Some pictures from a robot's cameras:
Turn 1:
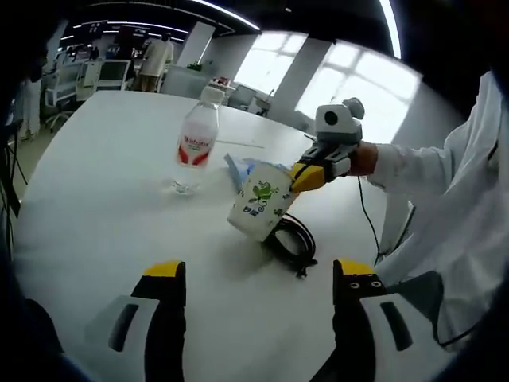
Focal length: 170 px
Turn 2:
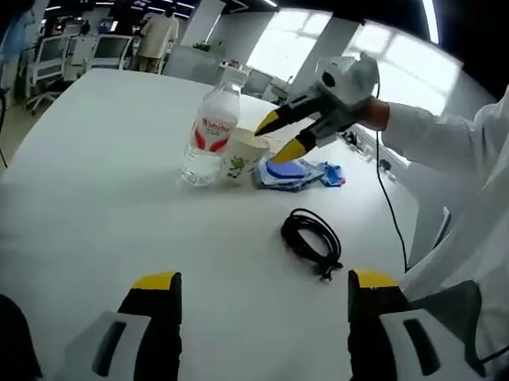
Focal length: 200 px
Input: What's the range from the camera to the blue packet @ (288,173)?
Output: Looks like 420 mm.
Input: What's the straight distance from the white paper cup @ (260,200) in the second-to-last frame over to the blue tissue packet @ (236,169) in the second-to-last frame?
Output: Looks like 194 mm.
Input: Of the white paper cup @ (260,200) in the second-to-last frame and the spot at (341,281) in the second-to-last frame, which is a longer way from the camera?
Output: Looks like the white paper cup @ (260,200) in the second-to-last frame.
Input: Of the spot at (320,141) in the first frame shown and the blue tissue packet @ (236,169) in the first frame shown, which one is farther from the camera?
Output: The blue tissue packet @ (236,169) in the first frame shown is the farther one.
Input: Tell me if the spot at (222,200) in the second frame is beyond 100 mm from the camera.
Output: Yep
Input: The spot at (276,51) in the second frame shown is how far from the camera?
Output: Depth: 3274 mm.
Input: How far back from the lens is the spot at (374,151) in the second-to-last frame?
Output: Approximately 257 mm.
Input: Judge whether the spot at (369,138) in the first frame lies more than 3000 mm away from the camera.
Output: Nope
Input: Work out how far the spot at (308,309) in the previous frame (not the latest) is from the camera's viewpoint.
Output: 191 mm.
